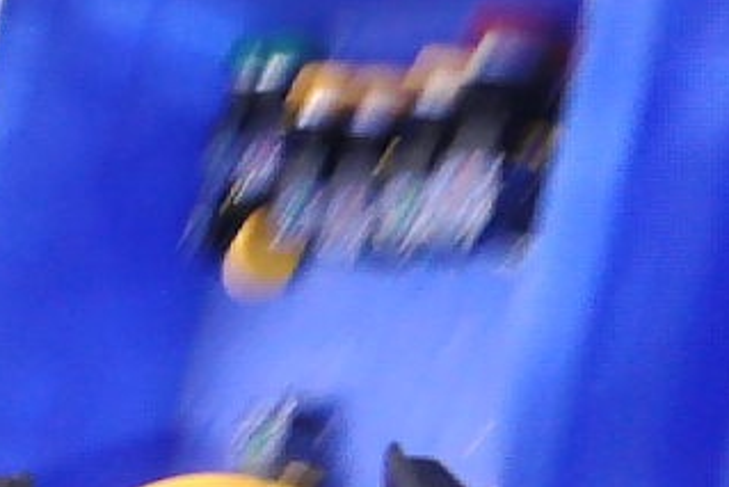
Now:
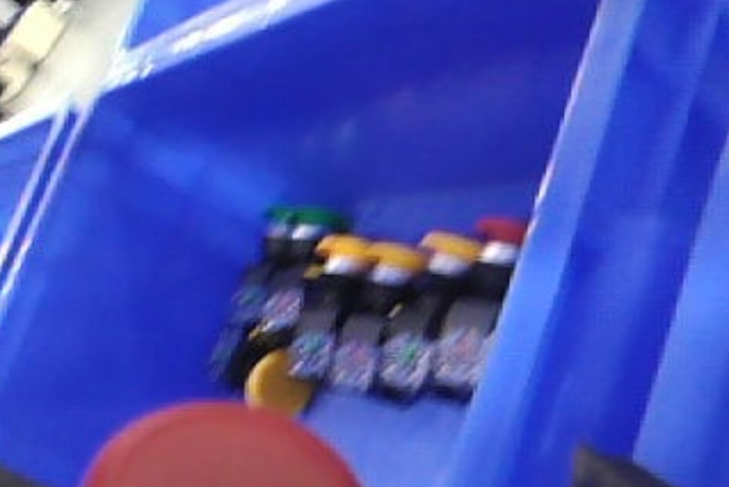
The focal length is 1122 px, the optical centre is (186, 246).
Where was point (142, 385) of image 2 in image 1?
[122, 261]
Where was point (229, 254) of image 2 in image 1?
[195, 106]
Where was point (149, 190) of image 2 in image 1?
[97, 43]
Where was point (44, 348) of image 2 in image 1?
[7, 239]
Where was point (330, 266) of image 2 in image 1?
[308, 108]
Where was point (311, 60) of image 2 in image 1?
out of view
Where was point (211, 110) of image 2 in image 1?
out of view
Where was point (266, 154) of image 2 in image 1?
out of view
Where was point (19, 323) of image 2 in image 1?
out of view
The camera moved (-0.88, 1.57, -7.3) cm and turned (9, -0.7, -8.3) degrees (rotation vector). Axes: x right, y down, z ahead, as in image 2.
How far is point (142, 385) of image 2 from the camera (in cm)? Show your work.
In image 1: (122, 261)
Lens distortion: small
Without the rotation = (122, 261) rotated by (-9, 0.7, 8.3) degrees = (121, 430)
Shift in y = 430 − 385 = 45 px
Pixels from centre = 430 − 246 = 184 px
Depth = (focal length × move down − pixels from centre × move ahead) / shift = (1122 × 1.57 − 184 × (-7.3)) / 45 = (1761.54 − (-1343.2)) / 45 = 3104.74 / 45 = 69.0 cm
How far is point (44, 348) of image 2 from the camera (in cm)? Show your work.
In image 1: (7, 239)
Lens distortion: small
Without the rotation = (7, 239) rotated by (-9, 0.7, 8.3) degrees = (9, 391)
Shift in y = 391 − 348 = 43 px
Pixels from centre = 391 − 246 = 145 px
Depth = (focal length × move down − pixels from centre × move ahead) / shift = (1122 × 1.57 − 145 × (-7.3)) / 43 = (1761.54 − (-1058.5)) / 43 = 2820.04 / 43 = 65.6 cm
